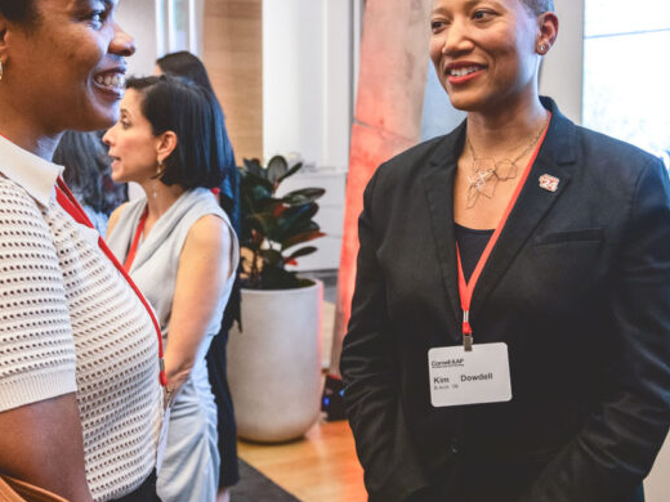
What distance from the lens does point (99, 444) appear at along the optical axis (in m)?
1.05

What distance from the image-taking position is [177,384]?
7.92 feet

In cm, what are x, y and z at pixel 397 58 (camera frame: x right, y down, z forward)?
(28, -88, 428)

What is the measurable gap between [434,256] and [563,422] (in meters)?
0.31

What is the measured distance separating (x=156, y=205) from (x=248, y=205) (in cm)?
177

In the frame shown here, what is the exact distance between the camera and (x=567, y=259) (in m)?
1.36

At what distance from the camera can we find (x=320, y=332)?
4.61 meters

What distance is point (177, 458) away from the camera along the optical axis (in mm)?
2433

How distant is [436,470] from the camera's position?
147cm

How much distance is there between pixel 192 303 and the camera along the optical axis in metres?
2.46

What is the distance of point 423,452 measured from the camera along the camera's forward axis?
149 cm

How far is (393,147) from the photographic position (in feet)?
14.1

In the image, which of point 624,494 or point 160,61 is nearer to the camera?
point 624,494

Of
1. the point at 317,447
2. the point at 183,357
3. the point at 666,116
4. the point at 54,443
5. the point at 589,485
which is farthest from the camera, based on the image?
the point at 317,447

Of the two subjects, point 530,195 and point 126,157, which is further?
point 126,157

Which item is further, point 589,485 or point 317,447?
point 317,447

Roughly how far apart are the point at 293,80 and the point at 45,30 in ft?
22.1

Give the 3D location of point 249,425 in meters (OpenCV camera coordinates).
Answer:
(-0.41, 0.84, 4.47)

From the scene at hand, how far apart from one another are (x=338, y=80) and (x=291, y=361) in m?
4.37

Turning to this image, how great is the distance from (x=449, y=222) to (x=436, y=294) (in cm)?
12

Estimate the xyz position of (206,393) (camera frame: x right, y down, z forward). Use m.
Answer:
(-0.36, 0.40, 2.62)

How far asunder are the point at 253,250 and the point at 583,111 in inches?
65.2

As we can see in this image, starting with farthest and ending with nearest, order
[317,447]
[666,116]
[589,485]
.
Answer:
[317,447] → [666,116] → [589,485]
